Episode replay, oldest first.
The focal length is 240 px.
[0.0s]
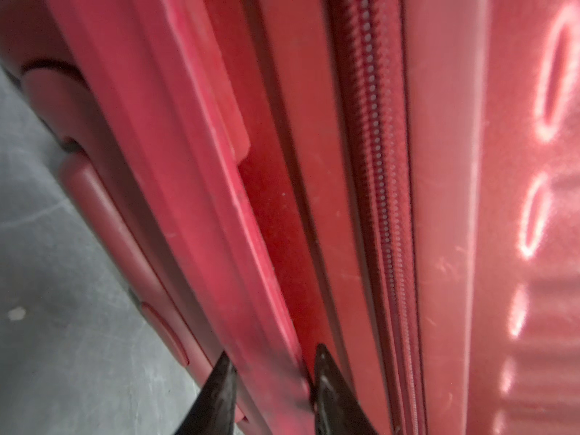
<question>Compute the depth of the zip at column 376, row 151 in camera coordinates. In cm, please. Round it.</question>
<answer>7</answer>
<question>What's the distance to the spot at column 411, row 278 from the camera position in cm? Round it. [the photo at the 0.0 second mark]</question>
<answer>9</answer>
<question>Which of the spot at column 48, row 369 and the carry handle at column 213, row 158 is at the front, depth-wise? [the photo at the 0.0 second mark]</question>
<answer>carry handle at column 213, row 158</answer>
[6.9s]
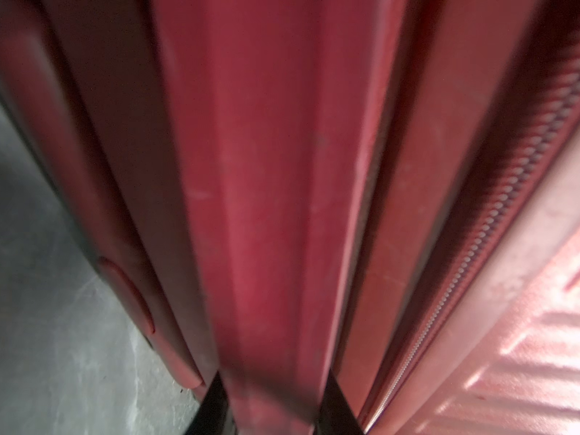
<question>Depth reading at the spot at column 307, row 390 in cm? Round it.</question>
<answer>6</answer>
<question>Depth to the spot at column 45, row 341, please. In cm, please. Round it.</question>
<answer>8</answer>
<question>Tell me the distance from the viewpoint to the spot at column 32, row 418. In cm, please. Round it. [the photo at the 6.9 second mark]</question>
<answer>7</answer>
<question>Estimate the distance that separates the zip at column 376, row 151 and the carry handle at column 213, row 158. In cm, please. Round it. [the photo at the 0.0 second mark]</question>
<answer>4</answer>
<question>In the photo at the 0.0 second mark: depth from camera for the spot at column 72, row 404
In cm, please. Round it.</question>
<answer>9</answer>
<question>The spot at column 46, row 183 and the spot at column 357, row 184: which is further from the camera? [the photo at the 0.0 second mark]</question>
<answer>spot at column 46, row 183</answer>
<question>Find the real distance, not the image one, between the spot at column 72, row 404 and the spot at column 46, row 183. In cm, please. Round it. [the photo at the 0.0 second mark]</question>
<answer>8</answer>
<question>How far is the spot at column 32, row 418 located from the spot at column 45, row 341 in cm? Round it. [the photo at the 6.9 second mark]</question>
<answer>2</answer>
